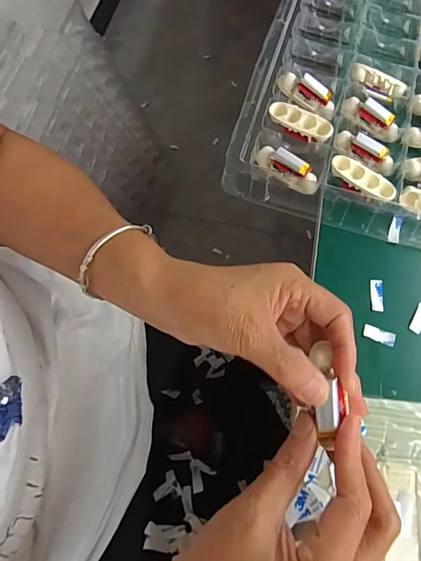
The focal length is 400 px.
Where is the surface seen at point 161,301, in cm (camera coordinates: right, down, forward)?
(-2.5, 0.9, 26.2)

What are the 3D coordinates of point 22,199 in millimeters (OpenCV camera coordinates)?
(-127, -64, 321)

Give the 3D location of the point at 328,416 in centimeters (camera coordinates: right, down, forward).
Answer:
(7.2, 7.7, 23.7)

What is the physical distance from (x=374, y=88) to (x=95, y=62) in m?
0.732

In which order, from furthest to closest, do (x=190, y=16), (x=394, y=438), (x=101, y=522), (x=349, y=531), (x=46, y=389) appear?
(x=190, y=16)
(x=101, y=522)
(x=46, y=389)
(x=394, y=438)
(x=349, y=531)

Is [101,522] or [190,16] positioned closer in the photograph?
[101,522]

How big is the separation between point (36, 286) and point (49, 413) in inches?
4.30

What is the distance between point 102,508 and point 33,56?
2.399 feet

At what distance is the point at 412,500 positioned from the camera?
0.290m

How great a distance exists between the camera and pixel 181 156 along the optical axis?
1.239 metres

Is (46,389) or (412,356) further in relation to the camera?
(46,389)

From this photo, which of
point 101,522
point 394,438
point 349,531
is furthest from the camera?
point 101,522

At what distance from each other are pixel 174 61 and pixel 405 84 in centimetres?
115.9

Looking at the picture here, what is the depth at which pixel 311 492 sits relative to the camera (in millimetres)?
297

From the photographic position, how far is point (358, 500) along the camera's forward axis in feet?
0.687

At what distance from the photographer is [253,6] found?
4.860 ft

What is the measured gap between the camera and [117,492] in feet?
1.322

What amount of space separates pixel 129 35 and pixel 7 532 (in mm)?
1494

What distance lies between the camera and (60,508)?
0.353m

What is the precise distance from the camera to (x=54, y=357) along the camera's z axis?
0.368 m

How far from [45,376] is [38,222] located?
120 mm

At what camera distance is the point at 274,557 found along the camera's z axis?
0.214 m
